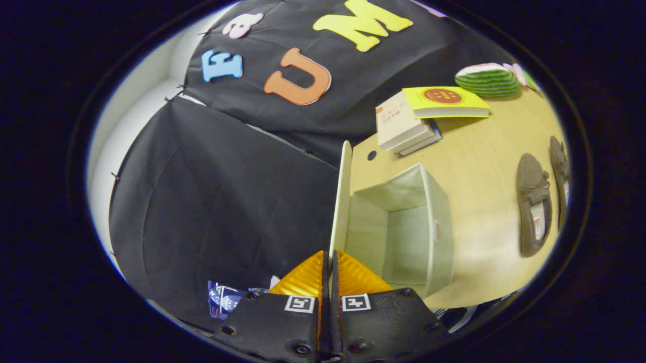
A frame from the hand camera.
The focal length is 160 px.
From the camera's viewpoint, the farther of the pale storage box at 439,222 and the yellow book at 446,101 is the yellow book.
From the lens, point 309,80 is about 59.6 cm away.
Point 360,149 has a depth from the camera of 86.2 cm.
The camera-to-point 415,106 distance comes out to 36.2 cm.
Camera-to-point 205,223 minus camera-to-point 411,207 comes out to 25.8 cm.
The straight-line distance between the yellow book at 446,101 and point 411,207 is 39.1 cm.
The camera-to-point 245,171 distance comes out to 82.4 cm.
